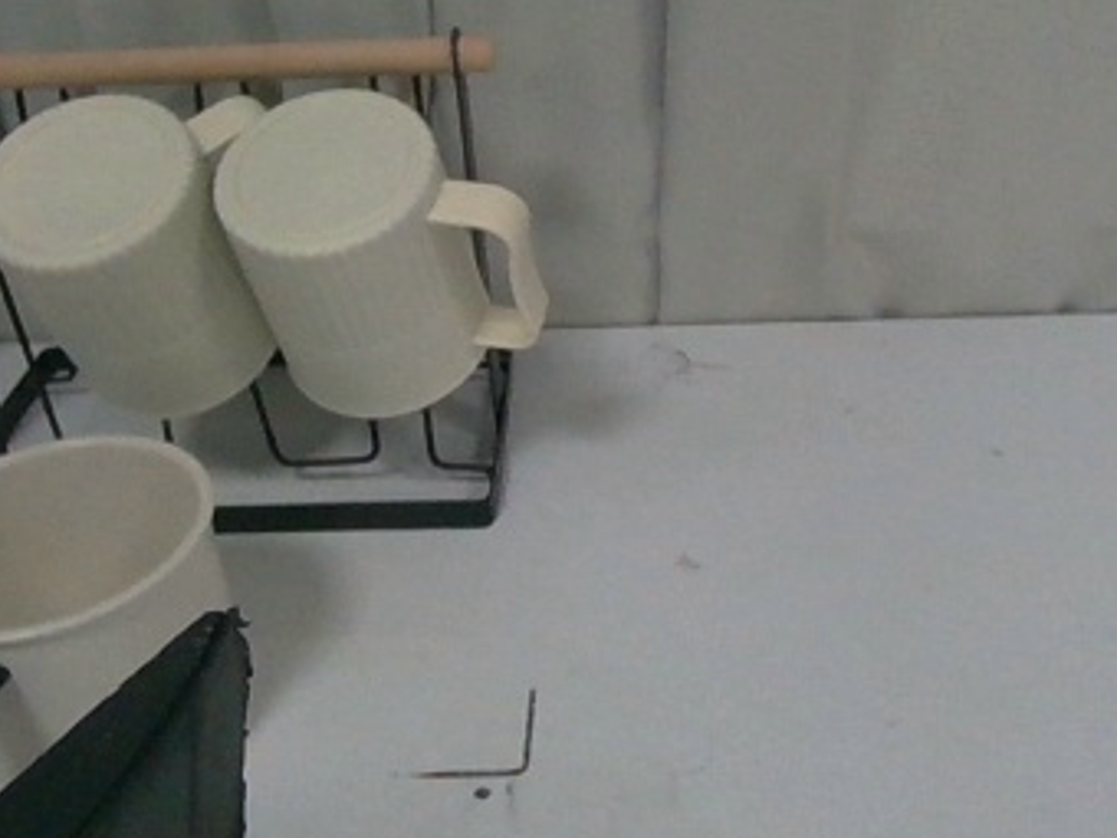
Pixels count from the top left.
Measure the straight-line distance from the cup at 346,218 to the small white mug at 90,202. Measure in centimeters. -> 8.5 cm.
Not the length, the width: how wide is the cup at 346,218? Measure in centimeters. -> 8.9 cm.
